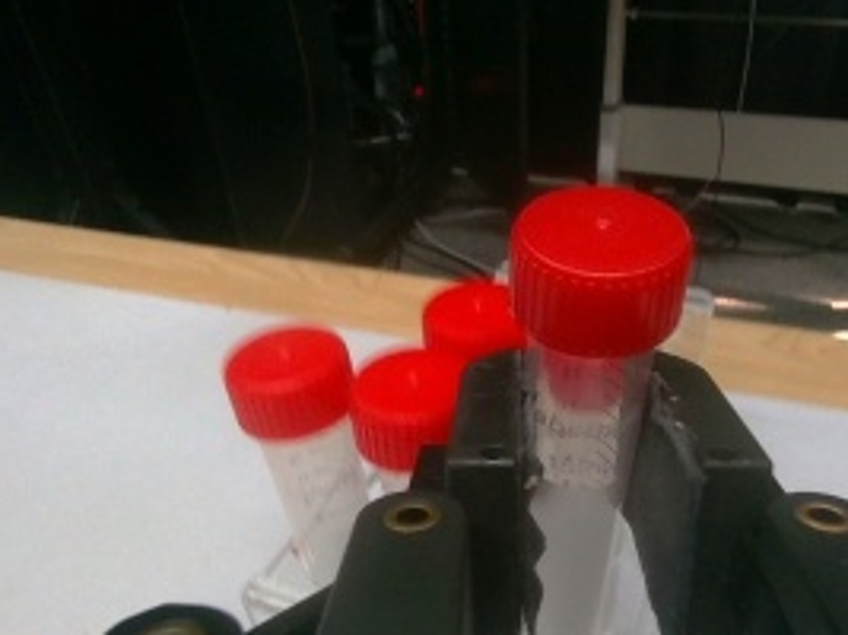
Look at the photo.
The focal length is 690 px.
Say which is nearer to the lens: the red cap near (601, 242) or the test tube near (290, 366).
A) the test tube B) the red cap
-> B) the red cap
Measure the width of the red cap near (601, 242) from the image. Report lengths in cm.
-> 1.6 centimeters.
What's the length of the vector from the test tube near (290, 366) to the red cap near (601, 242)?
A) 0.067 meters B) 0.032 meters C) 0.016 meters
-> A) 0.067 meters
